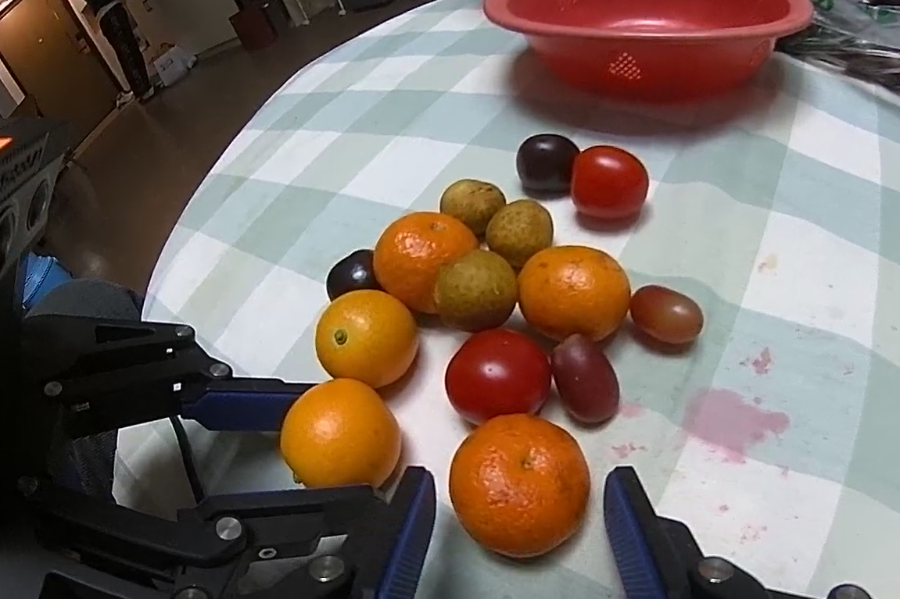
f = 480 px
**Jaw opening for the orange at (521,472)? Use centimeters. Answer in JSON.**
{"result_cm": 3.7}

**Please tell me the depth of the green-and-white checked cloth as seen from the camera. Use centimeters. Answer in JSON.**
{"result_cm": 12.7}

**Which is at less depth: the orange at (521,472) or the red colander bowl? Answer in JSON.**
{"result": "orange"}

**Depth of the red tomato at (499,370) from the viewer? Use centimeters. Answer in JSON.**
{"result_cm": 14.0}

